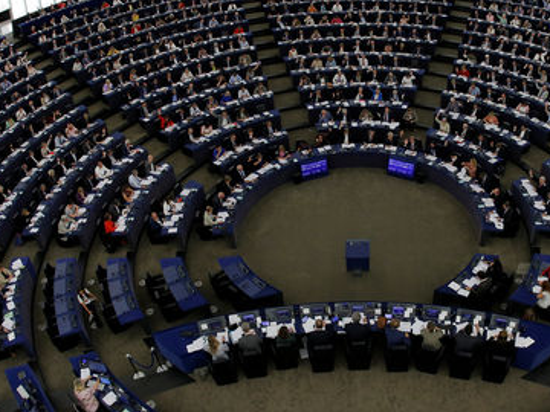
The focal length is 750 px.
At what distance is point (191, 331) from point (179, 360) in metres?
0.60

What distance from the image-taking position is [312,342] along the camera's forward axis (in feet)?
48.8

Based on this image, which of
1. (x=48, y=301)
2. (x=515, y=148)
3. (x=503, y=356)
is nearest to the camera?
(x=503, y=356)

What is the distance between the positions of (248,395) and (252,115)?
1060 centimetres

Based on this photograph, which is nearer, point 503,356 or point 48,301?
point 503,356

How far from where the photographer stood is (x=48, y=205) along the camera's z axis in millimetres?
18907

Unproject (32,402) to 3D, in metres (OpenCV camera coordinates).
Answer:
(-4.14, 3.40, 13.79)

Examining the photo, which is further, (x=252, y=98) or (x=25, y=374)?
(x=252, y=98)

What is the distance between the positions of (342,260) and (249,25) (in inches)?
496

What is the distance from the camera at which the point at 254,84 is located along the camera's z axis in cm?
2367

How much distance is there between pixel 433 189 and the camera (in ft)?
66.7

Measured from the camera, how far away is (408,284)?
17272mm

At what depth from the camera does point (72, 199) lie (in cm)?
1972

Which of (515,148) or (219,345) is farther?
(515,148)

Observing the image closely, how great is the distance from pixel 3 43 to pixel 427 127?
14.6 metres

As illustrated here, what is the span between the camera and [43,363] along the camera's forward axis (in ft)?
51.9

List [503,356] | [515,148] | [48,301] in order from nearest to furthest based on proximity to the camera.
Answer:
[503,356] < [48,301] < [515,148]

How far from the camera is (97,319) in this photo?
16684mm

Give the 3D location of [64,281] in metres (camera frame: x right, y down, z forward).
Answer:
(-4.37, 1.59, 16.62)

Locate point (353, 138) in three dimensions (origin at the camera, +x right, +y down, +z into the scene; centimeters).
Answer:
(234, -201, 2196)

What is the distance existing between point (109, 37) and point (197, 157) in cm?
764

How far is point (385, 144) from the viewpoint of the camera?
21547mm

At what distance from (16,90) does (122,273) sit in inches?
377
